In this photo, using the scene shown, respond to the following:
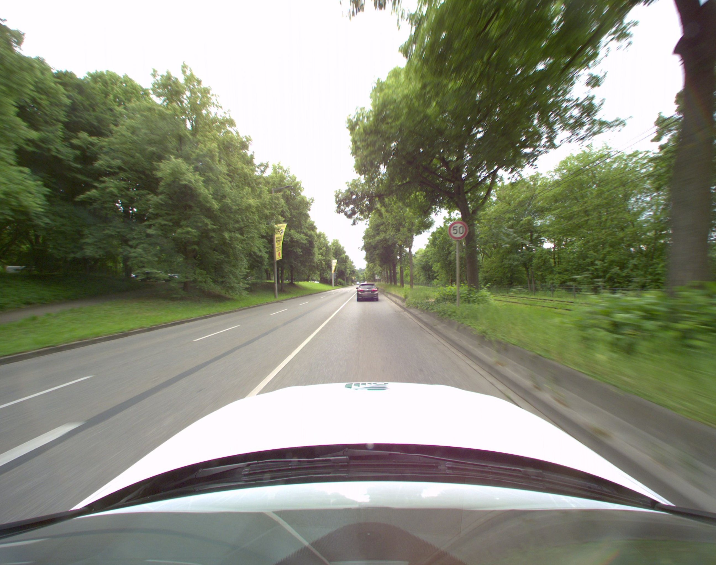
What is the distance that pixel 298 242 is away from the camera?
33465 millimetres

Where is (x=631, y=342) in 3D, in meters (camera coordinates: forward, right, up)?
(3.40, 3.41, -0.78)

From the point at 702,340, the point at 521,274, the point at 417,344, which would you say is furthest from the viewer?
the point at 521,274

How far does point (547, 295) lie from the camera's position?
2405 cm

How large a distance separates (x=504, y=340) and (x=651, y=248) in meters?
23.8

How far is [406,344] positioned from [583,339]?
10.9ft

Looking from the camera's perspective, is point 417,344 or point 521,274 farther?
point 521,274

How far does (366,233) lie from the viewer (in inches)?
1364

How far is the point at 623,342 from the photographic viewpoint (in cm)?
347

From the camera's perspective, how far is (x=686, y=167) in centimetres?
369

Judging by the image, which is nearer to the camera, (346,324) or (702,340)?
(702,340)

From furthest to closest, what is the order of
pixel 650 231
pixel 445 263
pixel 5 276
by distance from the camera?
pixel 445 263, pixel 650 231, pixel 5 276

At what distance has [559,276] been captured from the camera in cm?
2476

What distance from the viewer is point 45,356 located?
21.2 ft

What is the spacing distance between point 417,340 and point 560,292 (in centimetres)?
2308

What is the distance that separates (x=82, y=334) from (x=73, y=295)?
467 inches

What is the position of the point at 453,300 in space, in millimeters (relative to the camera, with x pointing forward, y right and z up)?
(11742, 3984, -829)

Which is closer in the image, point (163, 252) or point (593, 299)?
point (593, 299)

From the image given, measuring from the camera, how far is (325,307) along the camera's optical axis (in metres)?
16.7

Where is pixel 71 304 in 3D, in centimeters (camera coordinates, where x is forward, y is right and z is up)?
(1400, -1522, -119)

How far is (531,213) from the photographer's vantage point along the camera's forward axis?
95.6 feet

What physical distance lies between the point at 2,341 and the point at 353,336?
29.6 feet

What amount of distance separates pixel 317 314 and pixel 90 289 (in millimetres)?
17007
